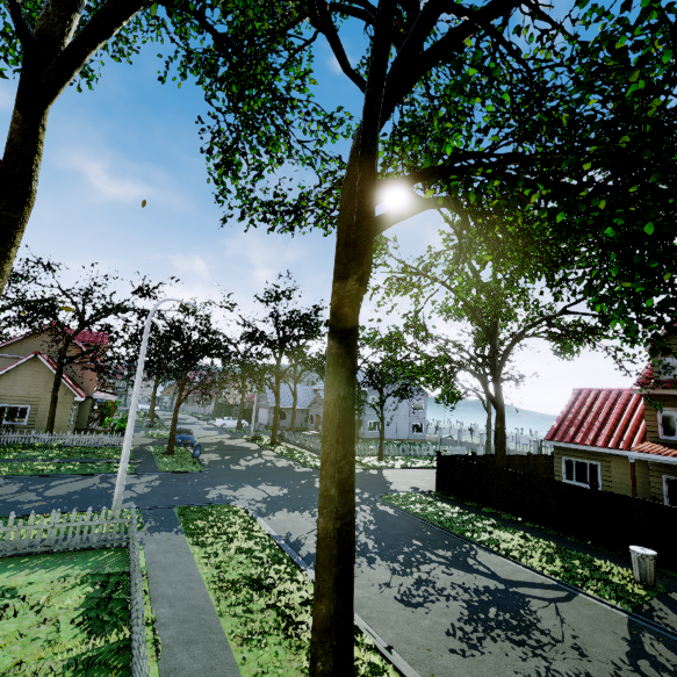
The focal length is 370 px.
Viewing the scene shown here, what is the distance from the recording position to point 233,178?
56.1ft

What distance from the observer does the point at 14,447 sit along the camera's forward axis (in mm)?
23916

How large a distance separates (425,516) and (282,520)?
21.9 ft

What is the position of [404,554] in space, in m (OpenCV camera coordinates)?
(2.20, 7.21, 12.59)

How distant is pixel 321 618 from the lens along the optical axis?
6.24 metres

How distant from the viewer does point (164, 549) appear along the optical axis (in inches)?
442

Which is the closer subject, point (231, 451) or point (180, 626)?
point (180, 626)

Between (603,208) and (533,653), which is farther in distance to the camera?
(533,653)

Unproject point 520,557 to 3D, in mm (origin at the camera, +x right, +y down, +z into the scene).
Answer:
(6303, 7590, 13099)

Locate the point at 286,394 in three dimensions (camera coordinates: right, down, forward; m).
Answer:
(-7.82, 8.26, 55.36)

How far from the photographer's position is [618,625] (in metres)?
9.35

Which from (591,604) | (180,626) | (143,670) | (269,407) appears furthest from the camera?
(269,407)

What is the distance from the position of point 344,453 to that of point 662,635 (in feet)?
30.9

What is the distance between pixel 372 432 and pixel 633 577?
115 feet

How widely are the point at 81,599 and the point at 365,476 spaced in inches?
754

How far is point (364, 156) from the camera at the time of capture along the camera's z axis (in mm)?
5878

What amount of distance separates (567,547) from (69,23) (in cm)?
2371

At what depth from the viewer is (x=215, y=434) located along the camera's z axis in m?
42.6

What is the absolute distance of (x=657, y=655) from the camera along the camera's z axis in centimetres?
826

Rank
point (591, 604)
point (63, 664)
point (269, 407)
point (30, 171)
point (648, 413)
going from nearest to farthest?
1. point (63, 664)
2. point (30, 171)
3. point (591, 604)
4. point (648, 413)
5. point (269, 407)

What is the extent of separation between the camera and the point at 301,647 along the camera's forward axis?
289 inches

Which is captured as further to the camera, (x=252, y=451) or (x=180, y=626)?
(x=252, y=451)

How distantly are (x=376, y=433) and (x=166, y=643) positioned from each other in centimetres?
4089
